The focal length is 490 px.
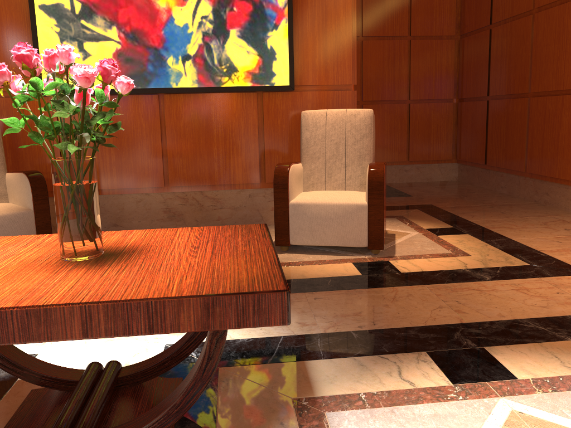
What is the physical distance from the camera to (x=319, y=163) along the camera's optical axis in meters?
3.65

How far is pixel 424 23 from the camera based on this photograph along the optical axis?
629 cm

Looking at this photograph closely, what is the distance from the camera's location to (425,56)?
6.36m

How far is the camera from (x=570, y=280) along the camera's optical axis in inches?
106

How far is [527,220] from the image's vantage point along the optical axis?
4.16 meters

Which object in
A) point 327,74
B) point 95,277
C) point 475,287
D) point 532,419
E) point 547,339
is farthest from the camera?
point 327,74

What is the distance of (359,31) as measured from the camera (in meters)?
6.22

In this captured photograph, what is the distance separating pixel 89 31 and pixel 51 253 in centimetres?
283

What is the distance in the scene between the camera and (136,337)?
6.96 ft

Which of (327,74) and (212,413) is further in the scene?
(327,74)

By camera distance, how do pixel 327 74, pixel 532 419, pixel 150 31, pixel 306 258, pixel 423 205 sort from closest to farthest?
1. pixel 532 419
2. pixel 306 258
3. pixel 150 31
4. pixel 327 74
5. pixel 423 205

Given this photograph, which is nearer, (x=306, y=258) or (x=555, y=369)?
(x=555, y=369)

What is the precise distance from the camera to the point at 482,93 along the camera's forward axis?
19.2 ft

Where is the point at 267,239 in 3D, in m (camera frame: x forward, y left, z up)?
(1.59, 0.06, -0.14)

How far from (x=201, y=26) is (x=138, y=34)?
493mm

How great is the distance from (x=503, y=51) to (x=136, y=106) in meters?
3.92

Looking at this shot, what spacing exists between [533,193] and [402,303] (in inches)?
130

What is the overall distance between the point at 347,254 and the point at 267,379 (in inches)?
64.0

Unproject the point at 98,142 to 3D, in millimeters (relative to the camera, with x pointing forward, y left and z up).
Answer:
(1406, 532, 146)

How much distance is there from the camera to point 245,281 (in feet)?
3.89

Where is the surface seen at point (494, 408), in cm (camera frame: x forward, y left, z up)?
(155, -65, -67)

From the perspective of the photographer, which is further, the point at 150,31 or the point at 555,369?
the point at 150,31

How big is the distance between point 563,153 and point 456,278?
245 centimetres
